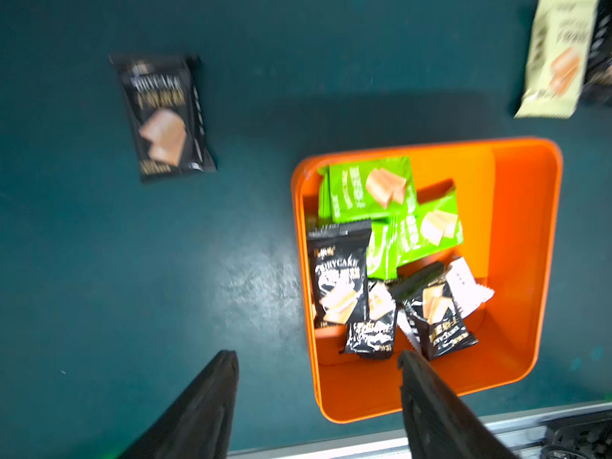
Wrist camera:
What's the z-distance of point (255, 48) from the camera in m? Format: JSON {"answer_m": 0.180}
What's the z-distance of point (123, 181) from the camera in m? Format: JSON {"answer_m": 0.192}
What's the z-distance of point (481, 122) from the camera in m? Format: JSON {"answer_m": 0.206}
What's the z-distance of point (69, 28) from the camera in m? Format: JSON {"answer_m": 0.168}
What's the z-distance of point (236, 177) from the camera in m? Format: JSON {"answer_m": 0.199}
What's the z-distance of point (488, 57) from the camera in m? Format: JSON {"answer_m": 0.195}
Measure point (488, 57) to point (429, 306), straight line. I need it in m. Format: JSON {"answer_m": 0.194}
the depth at point (429, 306) in m? Format: JSON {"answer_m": 0.209}
